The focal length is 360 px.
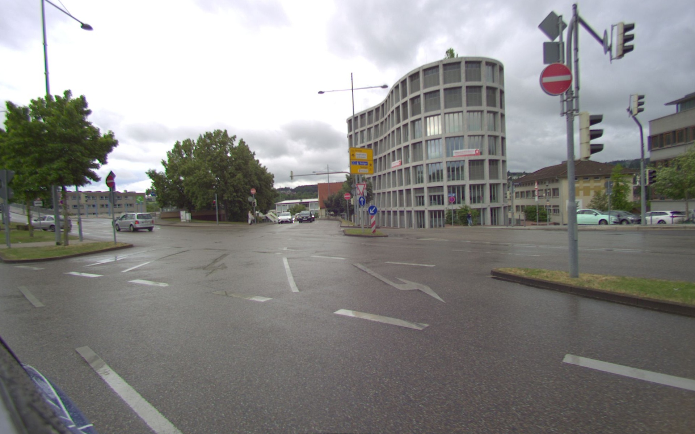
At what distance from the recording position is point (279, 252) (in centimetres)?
1398

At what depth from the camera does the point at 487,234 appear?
70.2 feet

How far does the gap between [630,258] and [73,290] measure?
1396cm

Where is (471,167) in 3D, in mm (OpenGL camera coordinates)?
(19689, 7125, -54951)

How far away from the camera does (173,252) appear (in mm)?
14837

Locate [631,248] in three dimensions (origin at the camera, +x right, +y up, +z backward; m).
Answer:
(10.01, -1.11, -12.51)

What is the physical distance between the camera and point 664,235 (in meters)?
16.8

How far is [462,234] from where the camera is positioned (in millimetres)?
21346

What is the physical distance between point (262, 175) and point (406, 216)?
2529 centimetres

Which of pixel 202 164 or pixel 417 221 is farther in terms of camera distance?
pixel 417 221

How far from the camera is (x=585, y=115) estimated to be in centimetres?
675

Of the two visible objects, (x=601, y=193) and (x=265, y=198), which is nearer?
(x=265, y=198)

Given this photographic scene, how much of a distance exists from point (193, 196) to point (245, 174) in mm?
7341

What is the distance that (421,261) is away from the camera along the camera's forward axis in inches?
423

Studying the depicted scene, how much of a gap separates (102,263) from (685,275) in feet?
51.7

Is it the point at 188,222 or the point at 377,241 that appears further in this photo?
the point at 188,222

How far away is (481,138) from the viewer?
5501 cm

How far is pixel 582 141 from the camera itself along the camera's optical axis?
6.83 metres

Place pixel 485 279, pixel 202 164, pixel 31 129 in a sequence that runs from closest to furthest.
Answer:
pixel 485 279
pixel 31 129
pixel 202 164

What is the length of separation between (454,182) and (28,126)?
50031mm

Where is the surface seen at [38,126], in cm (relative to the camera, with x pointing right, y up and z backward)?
(-1260, 362, -1498)

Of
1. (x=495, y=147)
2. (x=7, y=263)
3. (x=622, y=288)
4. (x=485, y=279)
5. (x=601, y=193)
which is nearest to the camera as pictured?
(x=622, y=288)

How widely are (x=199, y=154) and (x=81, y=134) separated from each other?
3000 centimetres
